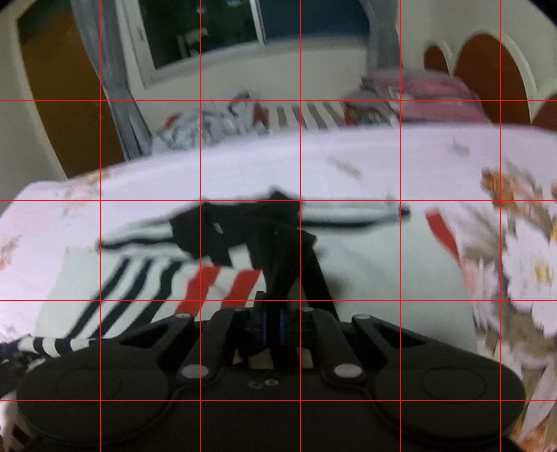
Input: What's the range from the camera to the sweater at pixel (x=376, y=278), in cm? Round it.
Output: 20 centimetres
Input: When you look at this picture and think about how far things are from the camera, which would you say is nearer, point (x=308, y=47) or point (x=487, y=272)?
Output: Point (x=487, y=272)
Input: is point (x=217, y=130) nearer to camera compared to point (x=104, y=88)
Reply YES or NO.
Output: YES
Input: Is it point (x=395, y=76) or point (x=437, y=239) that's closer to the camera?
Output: Point (x=437, y=239)
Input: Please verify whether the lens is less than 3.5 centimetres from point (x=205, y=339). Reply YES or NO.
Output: NO
